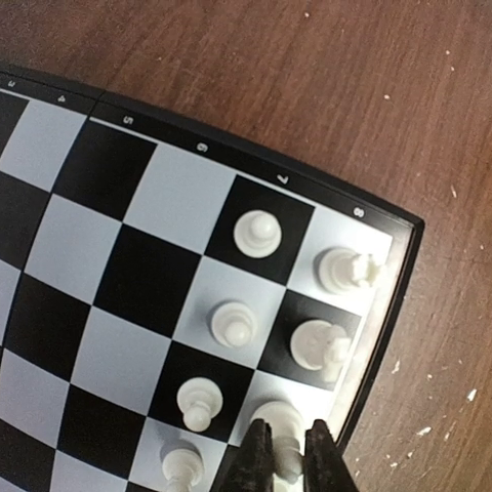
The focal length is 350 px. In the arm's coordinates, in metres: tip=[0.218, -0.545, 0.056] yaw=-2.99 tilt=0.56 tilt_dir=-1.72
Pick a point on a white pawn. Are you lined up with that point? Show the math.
White pawn: pixel (199, 397)
Spot straight below the gripper: (289, 435)
Error right in the picture ≈ -0.027 m
Error up in the picture ≈ 0.006 m
Picture right, in the arm's axes = (cos(yaw), sin(yaw)) = (cos(-2.99), sin(-2.99)) = (-0.989, -0.151)
Picture up, in the arm's axes = (-sin(yaw), cos(yaw)) = (0.151, -0.989)
Move = error right · picture right + error up · picture up = -0.027 · (-0.989, -0.151) + 0.006 · (0.151, -0.989) = (0.028, -0.002) m
Target = tip + move = (0.218, -0.545) + (0.028, -0.002) = (0.246, -0.547) m
Length of the move = √(0.028² + (-0.002)²) = 0.028 m
Lined up (within 0.02 m)? 0.028 ≥ 0.02, so no
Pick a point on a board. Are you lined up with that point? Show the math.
Board: pixel (96, 202)
Spot straight below the gripper: (289, 435)
Error right in the picture ≈ -0.067 m
Error up in the picture ≈ 0.074 m
Picture right, in the arm's axes = (cos(yaw), sin(yaw)) = (cos(-2.99), sin(-2.99)) = (-0.989, -0.151)
Picture up, in the arm's axes = (-sin(yaw), cos(yaw)) = (0.151, -0.989)
Move = error right · picture right + error up · picture up = -0.067 · (-0.989, -0.151) + 0.074 · (0.151, -0.989) = (0.077, -0.063) m
Target = tip + move = (0.218, -0.545) + (0.077, -0.063) = (0.295, -0.608) m
Length of the move = √(0.077² + (-0.063)²) = 0.099 m
Lined up (within 0.02 m)? 0.099 ≥ 0.02, so no
